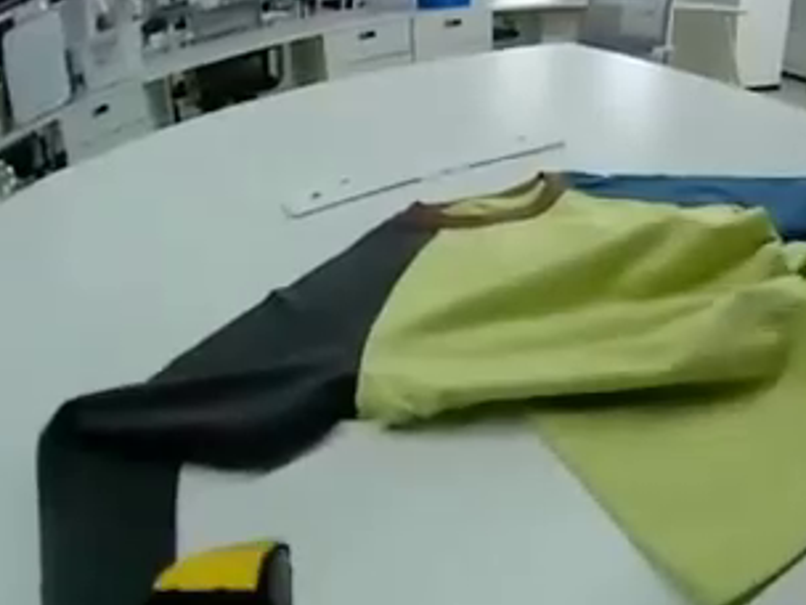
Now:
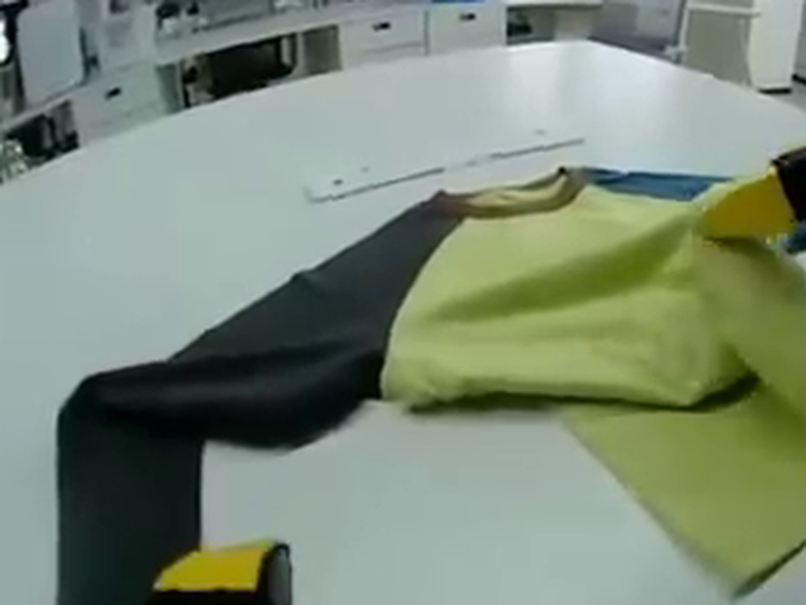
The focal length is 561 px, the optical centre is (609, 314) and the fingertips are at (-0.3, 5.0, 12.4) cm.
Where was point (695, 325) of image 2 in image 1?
[679, 329]
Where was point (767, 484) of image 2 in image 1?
[752, 498]
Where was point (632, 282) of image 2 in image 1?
[612, 287]
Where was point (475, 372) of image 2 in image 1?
[453, 386]
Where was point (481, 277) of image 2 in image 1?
[457, 288]
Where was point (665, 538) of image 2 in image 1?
[645, 561]
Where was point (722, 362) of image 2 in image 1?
[706, 366]
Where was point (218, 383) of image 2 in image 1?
[191, 407]
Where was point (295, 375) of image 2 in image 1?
[266, 398]
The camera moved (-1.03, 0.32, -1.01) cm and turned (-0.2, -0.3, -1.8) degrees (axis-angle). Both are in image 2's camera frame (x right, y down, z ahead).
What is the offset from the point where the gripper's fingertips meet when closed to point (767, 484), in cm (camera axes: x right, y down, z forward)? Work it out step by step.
In image 1: (752, 498)
Lens distortion: too large to triangulate
Estimated depth ≈ 23.9 cm
Right of the camera ≈ 7.2 cm
Down from the camera ≈ 7.7 cm
Offset = (right, down, depth) - fingertips = (7.2, 7.7, 23.9) - (-0.3, 5.0, 12.4) = (7.5, 2.7, 11.5) cm
Between the fingers? no
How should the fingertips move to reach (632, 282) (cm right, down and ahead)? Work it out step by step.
In image 1: (612, 287)
Lens distortion: small
Without the rotation = (612, 287) rotated by (0.2, 0.3, 1.8) degrees = (616, 285)
Parallax in x = 616 - 632 = -16 px
Pixels from centre = 616 - 609 = 7 px
Depth = (focal length * move right - pixels from centre * move ahead) / parallax = (561 * (-1.03) - 7 * (-1.01)) / (-16) = (-577.83 - (-7.07)) / (-16) = -570.76 / (-16) = 35.7 cm
Right of the camera = (x - centre x) * depth / focal length = (632 - 609) * 35.7 / 561 = 1.5 cm
Down from the camera = (y - centre y) * depth / focal length = (282 - 314) * 35.7 / 561 = -2.0 cm
Offset = (right, down, depth) - fingertips = (1.5, -2.0, 35.7) - (-0.3, 5.0, 12.4) = (1.8, -7.0, 23.3) cm
Between the fingers? no
